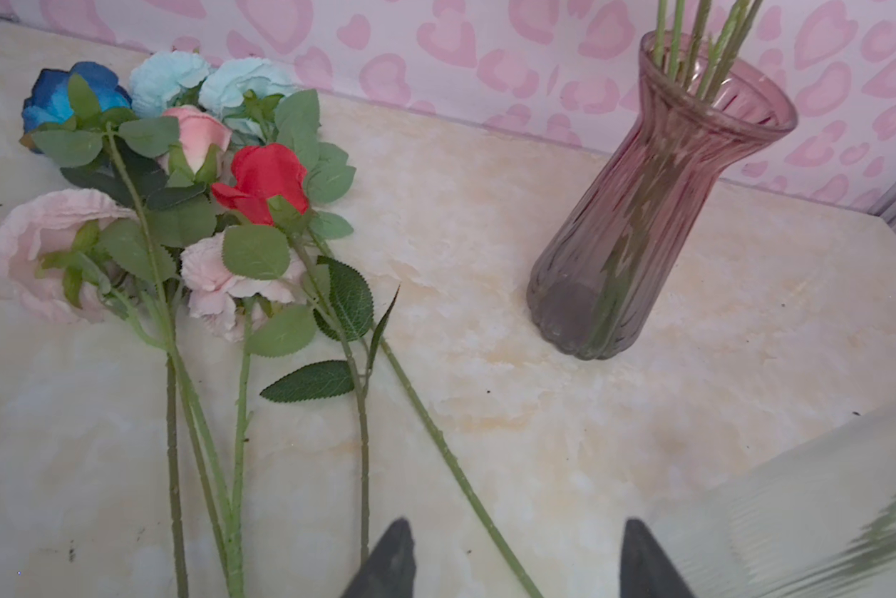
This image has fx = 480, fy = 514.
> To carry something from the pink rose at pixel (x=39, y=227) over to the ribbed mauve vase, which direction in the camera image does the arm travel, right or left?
right
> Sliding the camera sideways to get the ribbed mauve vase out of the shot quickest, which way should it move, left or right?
left
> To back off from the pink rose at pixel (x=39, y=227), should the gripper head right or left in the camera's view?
right
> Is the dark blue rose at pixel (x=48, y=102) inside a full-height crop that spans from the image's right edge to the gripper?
no
